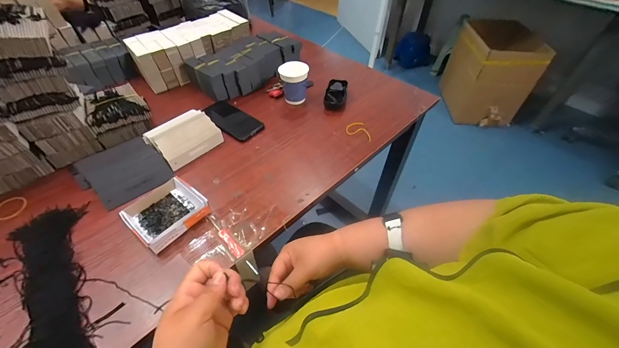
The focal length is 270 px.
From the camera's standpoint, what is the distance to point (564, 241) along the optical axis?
0.22m

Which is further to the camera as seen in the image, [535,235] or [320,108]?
[320,108]

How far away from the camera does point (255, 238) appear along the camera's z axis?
1.513ft

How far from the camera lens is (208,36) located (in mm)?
767

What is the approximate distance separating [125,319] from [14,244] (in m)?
0.26

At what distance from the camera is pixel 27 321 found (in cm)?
37.8

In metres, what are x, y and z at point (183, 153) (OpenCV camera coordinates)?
(-0.263, -0.042, 0.572)

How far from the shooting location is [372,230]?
389 millimetres

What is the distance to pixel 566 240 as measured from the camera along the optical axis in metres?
0.22

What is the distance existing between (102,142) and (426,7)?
97.18 inches

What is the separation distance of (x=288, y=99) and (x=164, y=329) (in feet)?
1.90

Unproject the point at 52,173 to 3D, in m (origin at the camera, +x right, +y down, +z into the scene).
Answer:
(-0.528, -0.001, 0.566)

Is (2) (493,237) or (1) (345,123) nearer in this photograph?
(2) (493,237)

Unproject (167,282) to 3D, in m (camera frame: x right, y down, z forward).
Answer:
(-0.216, 0.165, 0.418)

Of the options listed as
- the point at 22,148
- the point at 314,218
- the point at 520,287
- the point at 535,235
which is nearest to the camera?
the point at 520,287

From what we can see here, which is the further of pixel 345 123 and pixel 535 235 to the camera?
pixel 345 123

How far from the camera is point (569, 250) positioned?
0.21 meters

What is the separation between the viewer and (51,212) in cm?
49.8

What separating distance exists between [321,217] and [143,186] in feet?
3.08

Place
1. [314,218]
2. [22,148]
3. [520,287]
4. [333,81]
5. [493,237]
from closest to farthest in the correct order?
[520,287], [493,237], [22,148], [333,81], [314,218]

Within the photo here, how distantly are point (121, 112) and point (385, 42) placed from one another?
2253 mm

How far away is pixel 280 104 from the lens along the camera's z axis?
73.3 centimetres

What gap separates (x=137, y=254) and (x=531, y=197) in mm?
571
